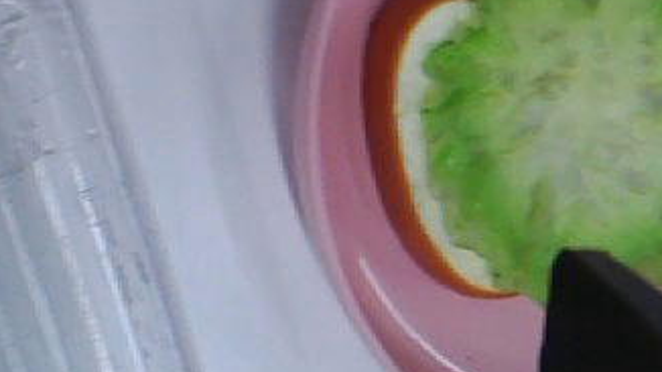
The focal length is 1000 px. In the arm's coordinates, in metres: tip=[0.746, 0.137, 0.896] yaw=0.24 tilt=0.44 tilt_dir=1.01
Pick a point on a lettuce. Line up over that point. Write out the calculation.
Lettuce: pixel (602, 110)
Going straight down, the gripper lands at: (50, 138)
Gap right in the image ~ 0.157 m
Gap up in the image ~ 0.008 m
Image right, in the arm's axes = (cos(yaw), sin(yaw)) = (cos(0.24), sin(0.24)) = (0.971, 0.238)
Image up, in the arm's axes = (-sin(yaw), cos(yaw)) = (-0.238, 0.971)
Move = gap right * image right + gap up * image up = 0.157 * (0.971, 0.238) + 0.008 * (-0.238, 0.971) = (0.151, 0.045) m
New position = tip + move = (0.746, 0.137) + (0.151, 0.045) = (0.897, 0.182) m
Length of the move = sqrt(0.151**2 + 0.045**2) = 0.158 m
Lined up to begin with (within 0.02 m)? 0.158 >= 0.02, so no
